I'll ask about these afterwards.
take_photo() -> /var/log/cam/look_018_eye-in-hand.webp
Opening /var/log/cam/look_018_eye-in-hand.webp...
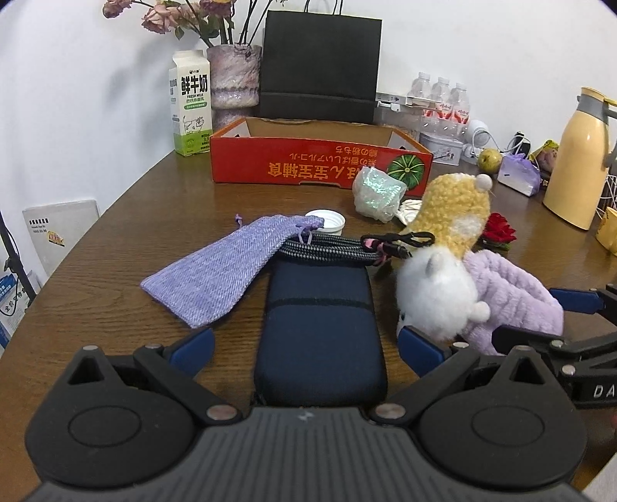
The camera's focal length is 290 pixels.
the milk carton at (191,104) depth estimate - 48.5 cm
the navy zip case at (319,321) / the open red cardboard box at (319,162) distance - 27.4 cm
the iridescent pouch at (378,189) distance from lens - 29.6 cm
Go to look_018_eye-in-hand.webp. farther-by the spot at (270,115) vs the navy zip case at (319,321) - 39.9 cm
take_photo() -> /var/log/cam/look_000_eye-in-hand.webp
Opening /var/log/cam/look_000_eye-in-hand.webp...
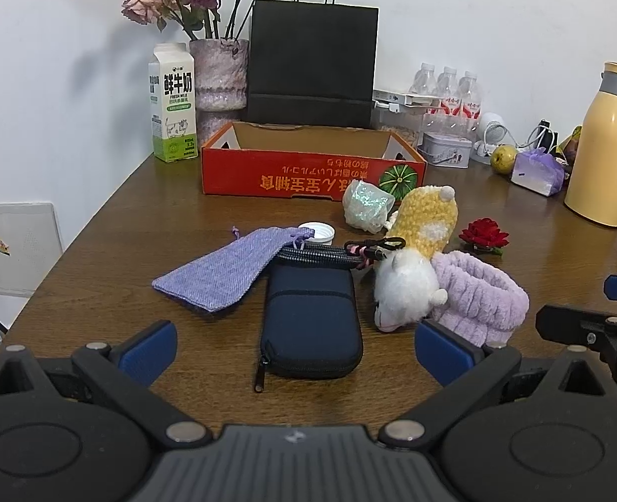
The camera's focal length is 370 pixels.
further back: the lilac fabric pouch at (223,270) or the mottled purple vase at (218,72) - the mottled purple vase
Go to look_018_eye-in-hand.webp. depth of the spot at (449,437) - 4.5 cm
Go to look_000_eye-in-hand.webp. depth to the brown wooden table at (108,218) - 44.7 cm
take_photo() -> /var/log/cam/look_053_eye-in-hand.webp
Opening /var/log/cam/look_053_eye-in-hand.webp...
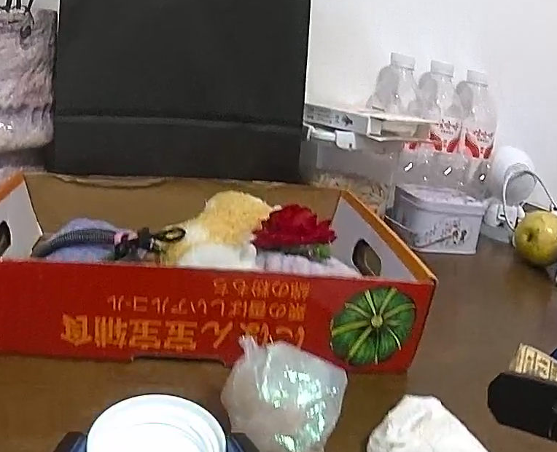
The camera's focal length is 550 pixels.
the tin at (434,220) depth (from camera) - 61.7 cm
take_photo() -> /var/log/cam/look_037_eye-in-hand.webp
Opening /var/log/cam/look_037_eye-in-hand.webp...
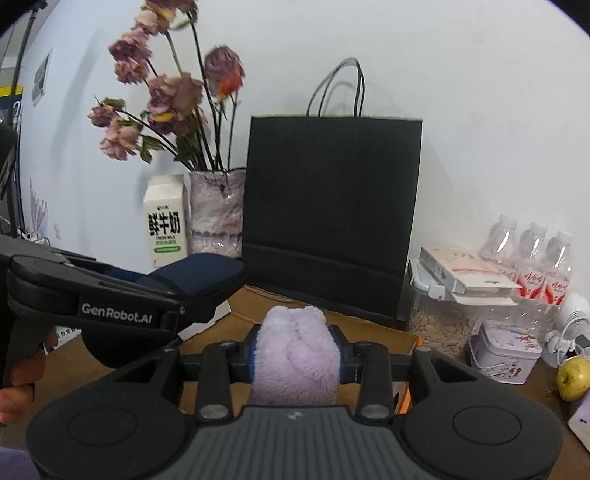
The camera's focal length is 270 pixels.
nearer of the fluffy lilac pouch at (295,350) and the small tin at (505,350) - the fluffy lilac pouch
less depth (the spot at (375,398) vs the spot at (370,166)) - the spot at (375,398)
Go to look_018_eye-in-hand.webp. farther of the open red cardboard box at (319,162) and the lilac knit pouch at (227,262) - the open red cardboard box
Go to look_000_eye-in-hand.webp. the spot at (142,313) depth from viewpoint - 29.3 cm
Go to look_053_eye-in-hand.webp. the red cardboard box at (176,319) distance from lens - 31.9 cm
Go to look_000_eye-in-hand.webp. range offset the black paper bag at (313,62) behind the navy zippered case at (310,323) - 40.1 cm
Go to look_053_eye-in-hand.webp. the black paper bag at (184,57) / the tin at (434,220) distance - 32.7 cm
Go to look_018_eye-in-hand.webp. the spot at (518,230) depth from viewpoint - 35.3 cm
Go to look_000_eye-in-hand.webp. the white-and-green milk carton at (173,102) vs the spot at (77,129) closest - the white-and-green milk carton at (173,102)
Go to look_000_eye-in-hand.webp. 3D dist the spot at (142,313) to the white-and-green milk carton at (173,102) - 47.9 cm
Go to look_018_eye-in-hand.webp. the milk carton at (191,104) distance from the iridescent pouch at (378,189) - 43.2 cm
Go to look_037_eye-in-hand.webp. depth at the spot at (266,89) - 43.2 cm
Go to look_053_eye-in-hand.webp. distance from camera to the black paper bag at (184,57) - 51.8 cm
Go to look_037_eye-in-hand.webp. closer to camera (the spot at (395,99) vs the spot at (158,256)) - the spot at (395,99)
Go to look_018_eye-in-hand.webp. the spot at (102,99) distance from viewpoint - 56.0 cm
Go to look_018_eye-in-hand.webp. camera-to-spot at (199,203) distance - 34.8 cm
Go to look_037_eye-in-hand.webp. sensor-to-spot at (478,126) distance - 31.6 cm
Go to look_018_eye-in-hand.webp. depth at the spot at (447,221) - 18.6 cm
